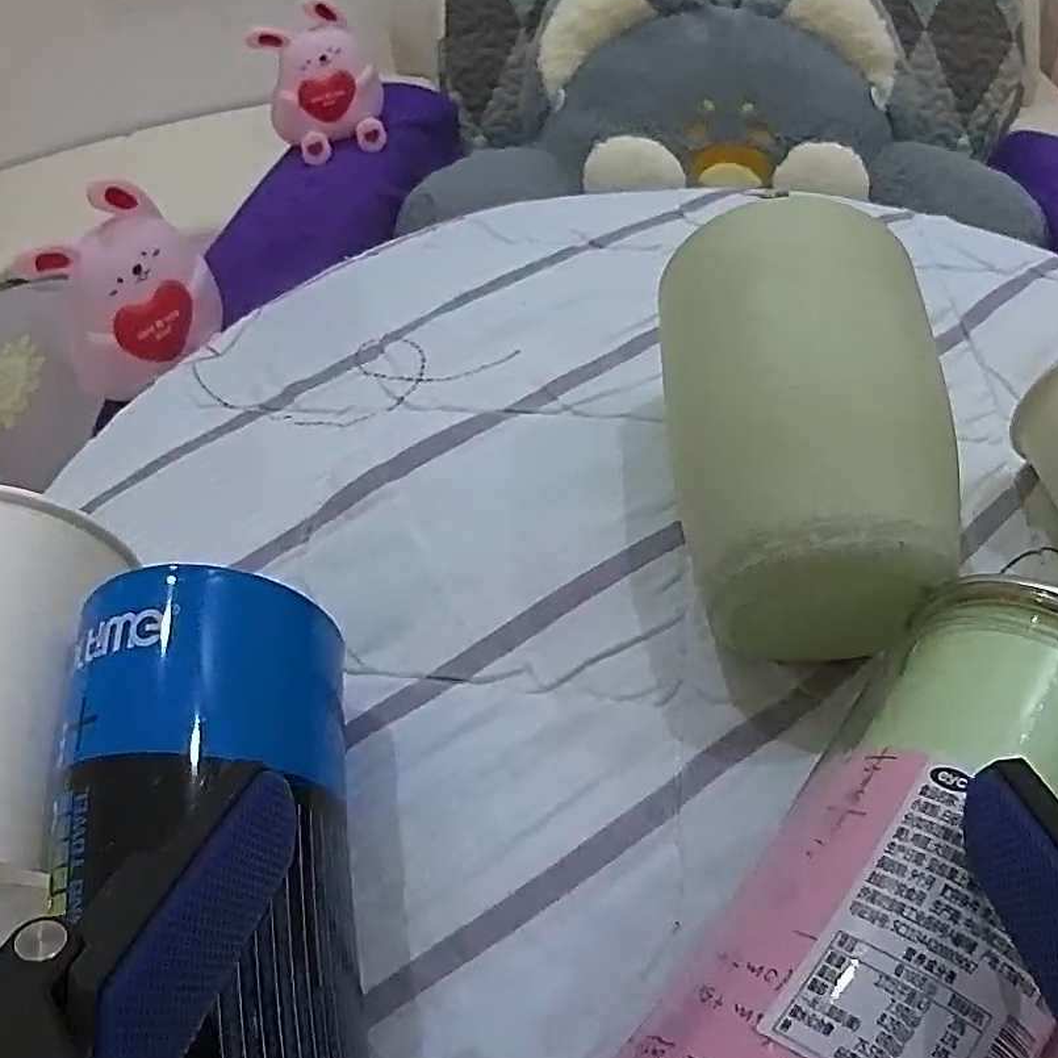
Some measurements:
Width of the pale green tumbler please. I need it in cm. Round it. 7 cm
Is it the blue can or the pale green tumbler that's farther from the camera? The pale green tumbler
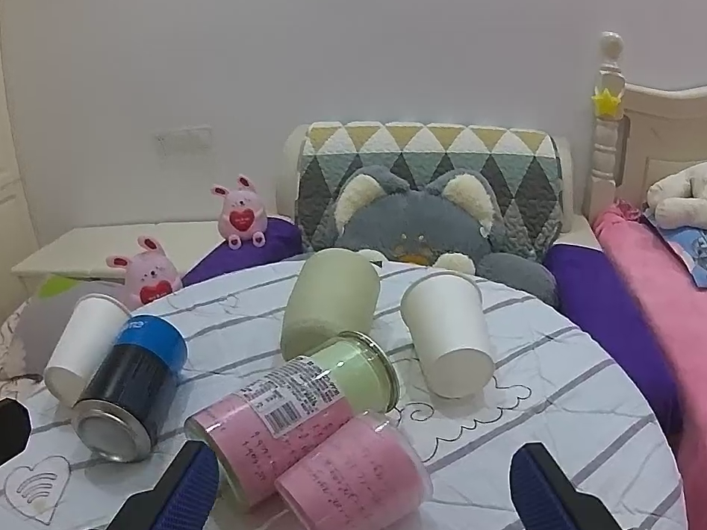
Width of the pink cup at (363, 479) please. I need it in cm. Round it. 7 cm
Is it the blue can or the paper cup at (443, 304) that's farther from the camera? The paper cup
